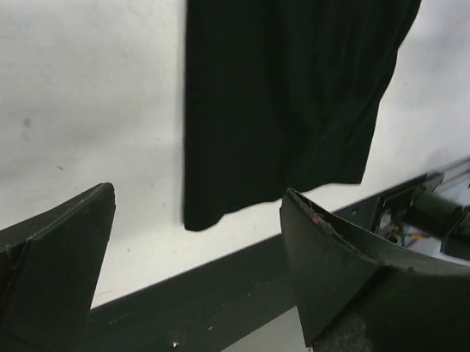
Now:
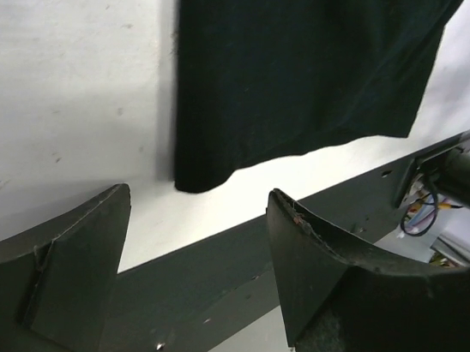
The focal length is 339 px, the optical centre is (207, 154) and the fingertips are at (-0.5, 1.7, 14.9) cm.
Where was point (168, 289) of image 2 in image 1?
[180, 300]
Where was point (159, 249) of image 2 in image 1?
[173, 270]
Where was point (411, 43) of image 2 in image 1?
[347, 121]
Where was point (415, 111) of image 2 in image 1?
[364, 164]
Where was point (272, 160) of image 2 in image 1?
[251, 206]
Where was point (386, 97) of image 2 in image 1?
[337, 156]
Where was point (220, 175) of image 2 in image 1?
[214, 217]
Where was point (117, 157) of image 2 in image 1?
[149, 210]
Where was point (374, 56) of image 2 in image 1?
[313, 137]
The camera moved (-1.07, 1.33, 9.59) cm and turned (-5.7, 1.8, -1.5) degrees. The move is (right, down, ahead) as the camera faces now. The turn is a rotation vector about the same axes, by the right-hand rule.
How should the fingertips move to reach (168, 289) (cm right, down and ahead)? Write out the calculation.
Same point in image 1: (180, 300)
Lens distortion: small
Corrected for the turn = (180, 300) rotated by (5.7, -1.8, 1.5) degrees = (167, 261)
Shift in y = 261 − 289 = -28 px
Pixels from centre = 261 − 154 = 107 px
Depth = (focal length × move down − pixels from centre × move ahead) / shift = (339 × 1.33 − 107 × 9.59) / (-28) = (450.87 − 1026.13) / (-28) = -575.26 / (-28) = 20.5 cm
Right of the camera = (x − centre x) × depth / focal length = (168 − 207) × 20.5 / 339 = -2.4 cm
Down from the camera = (y − centre y) × depth / focal length = (289 − 154) × 20.5 / 339 = 8.2 cm
From the fingertips = (right, down, depth) − fingertips = (-2.4, 8.2, 20.5) − (-0.5, 1.7, 14.9) = (-1.9, 6.5, 5.6) cm
Is that point where the fingertips would close? no
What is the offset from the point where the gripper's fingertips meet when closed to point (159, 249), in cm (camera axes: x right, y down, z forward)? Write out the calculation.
Same point in image 1: (173, 270)
Lens distortion: small
Corrected for the turn = (173, 270) rotated by (5.7, -1.8, 1.5) degrees = (161, 233)
Shift in y = 233 − 249 = -16 px
Pixels from centre = 233 − 154 = 79 px
Depth = (focal length × move down − pixels from centre × move ahead) / shift = (339 × 1.33 − 79 × 9.59) / (-16) = (450.87 − 757.61) / (-16) = -306.74 / (-16) = 19.2 cm
Right of the camera = (x − centre x) × depth / focal length = (159 − 207) × 19.2 / 339 = -2.7 cm
Down from the camera = (y − centre y) × depth / focal length = (249 − 154) × 19.2 / 339 = 5.4 cm
From the fingertips = (right, down, depth) − fingertips = (-2.7, 5.4, 19.2) − (-0.5, 1.7, 14.9) = (-2.2, 3.7, 4.3) cm
Is that point where the fingertips would close? no
